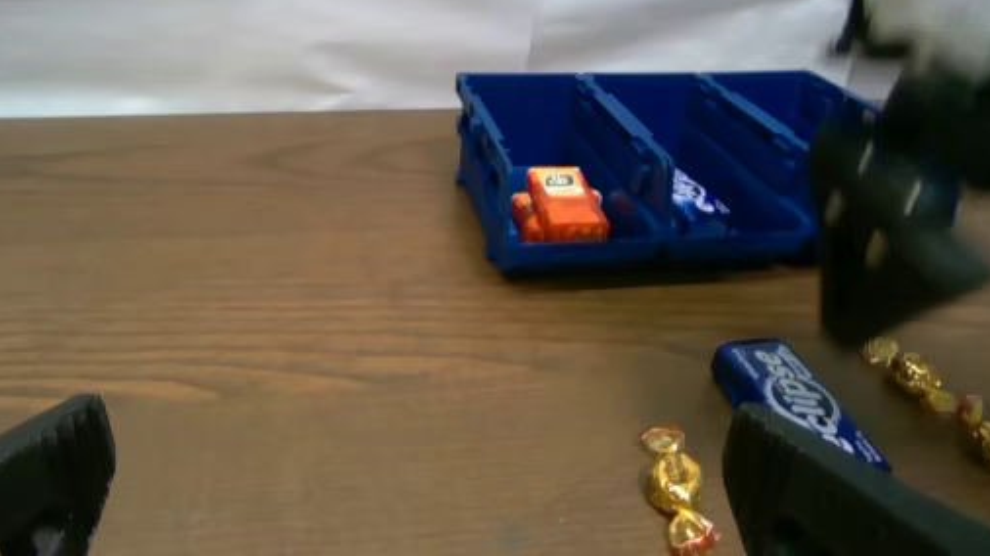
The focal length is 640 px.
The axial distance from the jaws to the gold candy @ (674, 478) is 12.6cm.
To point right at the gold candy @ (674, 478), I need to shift 10.7cm to the right and 15.1cm down.
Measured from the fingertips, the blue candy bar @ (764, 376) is 27.3cm away.
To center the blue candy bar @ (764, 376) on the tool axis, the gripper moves 16.2cm to the right and 13.5cm down.
